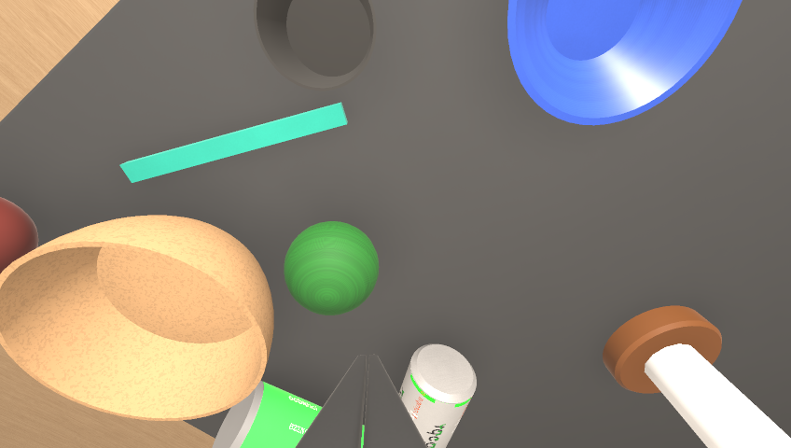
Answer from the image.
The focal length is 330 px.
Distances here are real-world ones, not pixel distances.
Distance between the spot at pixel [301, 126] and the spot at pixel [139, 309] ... 7 in
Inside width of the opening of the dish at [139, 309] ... 5 in
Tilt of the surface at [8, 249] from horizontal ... 78 degrees
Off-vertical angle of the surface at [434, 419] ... 77 degrees
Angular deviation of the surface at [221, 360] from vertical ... 20 degrees
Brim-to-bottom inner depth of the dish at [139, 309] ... 2 in
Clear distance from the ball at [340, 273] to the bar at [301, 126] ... 2 in
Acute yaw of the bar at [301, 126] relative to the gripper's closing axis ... 14 degrees
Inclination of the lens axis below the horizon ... 62 degrees
